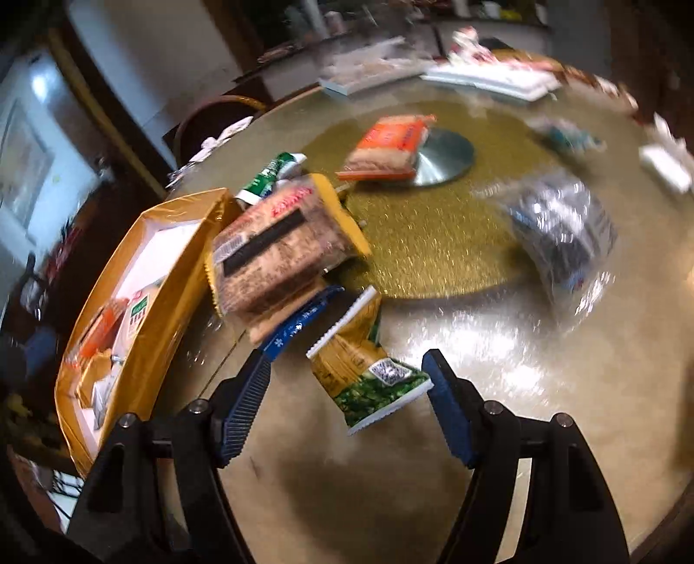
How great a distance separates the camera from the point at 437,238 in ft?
0.603

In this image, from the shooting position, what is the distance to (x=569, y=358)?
0.401 feet

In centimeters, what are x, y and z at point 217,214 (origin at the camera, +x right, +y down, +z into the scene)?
(-11.3, -6.4, 21.4)

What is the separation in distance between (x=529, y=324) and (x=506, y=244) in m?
0.058

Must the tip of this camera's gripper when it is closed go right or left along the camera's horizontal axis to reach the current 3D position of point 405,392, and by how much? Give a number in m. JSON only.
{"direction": "right", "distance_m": 0.021}

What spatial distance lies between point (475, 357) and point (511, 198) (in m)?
0.098

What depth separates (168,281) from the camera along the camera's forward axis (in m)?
0.176

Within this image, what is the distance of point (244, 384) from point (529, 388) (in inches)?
6.17

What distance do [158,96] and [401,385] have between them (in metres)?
1.943

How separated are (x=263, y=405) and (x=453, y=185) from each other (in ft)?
0.776

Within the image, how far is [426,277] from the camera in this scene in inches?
6.72

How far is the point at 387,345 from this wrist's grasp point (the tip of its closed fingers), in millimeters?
54

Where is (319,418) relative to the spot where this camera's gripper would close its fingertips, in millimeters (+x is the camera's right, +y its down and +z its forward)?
(-18, 52, 33)

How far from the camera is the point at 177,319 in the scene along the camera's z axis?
7.24 inches

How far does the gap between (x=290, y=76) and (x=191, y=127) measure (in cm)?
69.5

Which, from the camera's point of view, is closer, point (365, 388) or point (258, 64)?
point (365, 388)

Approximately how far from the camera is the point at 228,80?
1080 mm

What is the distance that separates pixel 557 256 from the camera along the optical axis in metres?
0.103

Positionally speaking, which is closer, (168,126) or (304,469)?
(304,469)

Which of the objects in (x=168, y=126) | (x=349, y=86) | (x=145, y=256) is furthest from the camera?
(x=168, y=126)

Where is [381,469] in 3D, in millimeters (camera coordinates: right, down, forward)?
(22, 110, 133)

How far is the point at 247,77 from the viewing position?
3.558 feet

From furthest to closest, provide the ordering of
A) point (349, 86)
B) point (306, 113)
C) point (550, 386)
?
point (306, 113) > point (349, 86) > point (550, 386)

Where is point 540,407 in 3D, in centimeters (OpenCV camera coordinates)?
(11.9, 7.3, 11.7)

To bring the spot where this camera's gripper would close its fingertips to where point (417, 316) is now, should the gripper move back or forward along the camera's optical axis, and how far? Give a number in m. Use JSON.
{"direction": "forward", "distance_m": 0.049}

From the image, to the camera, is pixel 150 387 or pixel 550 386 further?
pixel 150 387

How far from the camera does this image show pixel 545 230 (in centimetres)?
10.6
